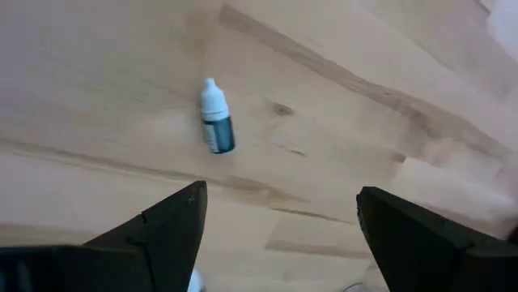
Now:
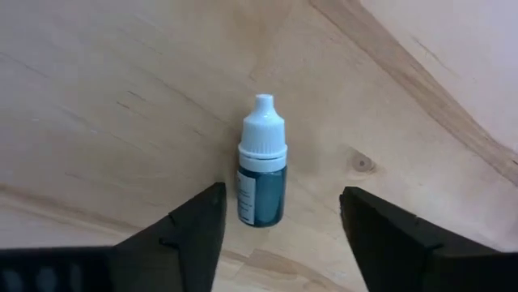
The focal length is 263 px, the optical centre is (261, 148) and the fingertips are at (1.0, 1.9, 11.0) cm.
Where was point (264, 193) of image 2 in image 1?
[220, 133]
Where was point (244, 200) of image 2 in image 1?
[209, 139]
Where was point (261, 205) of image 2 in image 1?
[220, 140]
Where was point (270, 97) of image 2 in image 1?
[212, 79]
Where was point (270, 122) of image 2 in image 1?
[214, 93]
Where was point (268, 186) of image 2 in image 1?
[221, 129]
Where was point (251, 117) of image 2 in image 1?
[203, 92]
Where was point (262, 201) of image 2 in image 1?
[220, 138]
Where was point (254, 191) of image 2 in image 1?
[214, 133]
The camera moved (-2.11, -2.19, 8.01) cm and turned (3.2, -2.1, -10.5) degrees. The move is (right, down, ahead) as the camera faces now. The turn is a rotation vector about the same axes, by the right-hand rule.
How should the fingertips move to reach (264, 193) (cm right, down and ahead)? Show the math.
In image 1: (220, 133)
Lens distortion: small
Without the rotation = (220, 133) rotated by (-3.2, 2.1, 10.5) degrees = (232, 141)
Parallax in y = 141 - 193 = -52 px
Pixels from centre = 141 - 148 = -7 px
Depth = (focal length * move down - pixels from centre * move ahead) / parallax = (263 * (-2.19) - (-7) * 8.01) / (-52) = (-575.97 - (-56.07)) / (-52) = -519.9 / (-52) = 10.0 cm
Right of the camera = (x - centre x) * depth / focal length = (264 - 261) * 10.0 / 263 = 0.1 cm
Down from the camera = (y - centre y) * depth / focal length = (193 - 148) * 10.0 / 263 = 1.7 cm
From the fingertips = (right, down, depth) - fingertips = (0.1, 1.7, 10.0) - (1.0, 1.9, 11.0) = (-0.9, -0.2, -1.0) cm
Between the fingers? yes
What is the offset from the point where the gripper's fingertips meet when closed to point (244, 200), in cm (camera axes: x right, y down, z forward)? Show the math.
In image 1: (209, 139)
Lens distortion: small
Without the rotation = (209, 139) rotated by (-3.2, 2.1, 10.5) degrees = (220, 145)
Parallax in y = 145 - 200 = -55 px
Pixels from centre = 145 - 148 = -3 px
Depth = (focal length * move down - pixels from centre * move ahead) / parallax = (263 * (-2.19) - (-3) * 8.01) / (-55) = (-575.97 - (-24.03)) / (-55) = -551.94 / (-55) = 10.0 cm
Right of the camera = (x - centre x) * depth / focal length = (244 - 261) * 10.0 / 263 = -0.6 cm
Down from the camera = (y - centre y) * depth / focal length = (200 - 148) * 10.0 / 263 = 2.0 cm
From the fingertips = (right, down, depth) - fingertips = (-0.6, 2.0, 10.0) - (1.0, 1.9, 11.0) = (-1.6, 0.1, -1.0) cm
Between the fingers? yes
